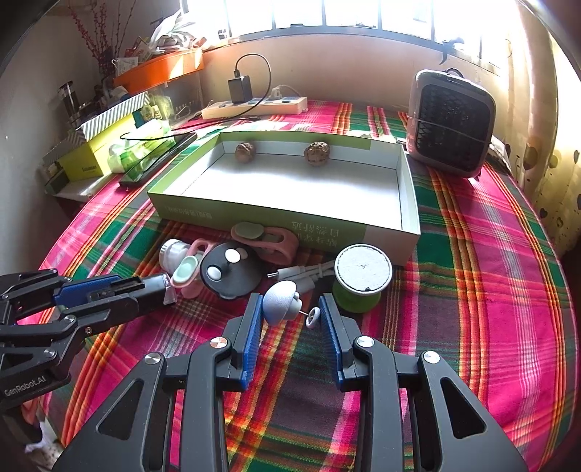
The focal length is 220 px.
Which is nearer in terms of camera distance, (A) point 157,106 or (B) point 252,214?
(B) point 252,214

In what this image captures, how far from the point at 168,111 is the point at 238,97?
0.734 feet

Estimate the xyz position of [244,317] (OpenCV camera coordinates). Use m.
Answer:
(-0.020, 0.033, 0.096)

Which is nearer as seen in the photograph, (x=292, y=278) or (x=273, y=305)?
(x=273, y=305)

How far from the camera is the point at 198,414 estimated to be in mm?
45

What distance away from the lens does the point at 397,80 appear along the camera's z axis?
394mm

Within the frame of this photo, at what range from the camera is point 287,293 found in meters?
0.11

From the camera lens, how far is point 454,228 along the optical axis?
6.79 inches

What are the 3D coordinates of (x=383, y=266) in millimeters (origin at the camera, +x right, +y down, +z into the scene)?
(55, 13, 121)

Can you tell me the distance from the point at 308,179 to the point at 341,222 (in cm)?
10.6

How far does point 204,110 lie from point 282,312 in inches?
21.55

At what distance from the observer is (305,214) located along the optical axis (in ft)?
0.48

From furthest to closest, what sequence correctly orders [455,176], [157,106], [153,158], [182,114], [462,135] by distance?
[182,114] > [157,106] > [153,158] > [455,176] > [462,135]

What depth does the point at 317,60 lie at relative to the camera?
1.407 feet

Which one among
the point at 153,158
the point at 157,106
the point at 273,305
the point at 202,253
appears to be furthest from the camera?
the point at 157,106

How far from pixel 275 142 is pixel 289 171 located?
53mm

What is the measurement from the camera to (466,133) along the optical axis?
0.587 ft

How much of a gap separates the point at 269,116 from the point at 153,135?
0.24 metres

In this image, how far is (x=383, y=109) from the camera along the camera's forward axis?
43.2 centimetres

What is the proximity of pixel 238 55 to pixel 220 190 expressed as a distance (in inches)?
21.13

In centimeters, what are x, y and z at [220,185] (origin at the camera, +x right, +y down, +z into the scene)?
(-7.8, -6.6, 24.1)

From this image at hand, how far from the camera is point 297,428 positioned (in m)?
0.09

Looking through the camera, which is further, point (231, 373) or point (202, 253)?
point (202, 253)
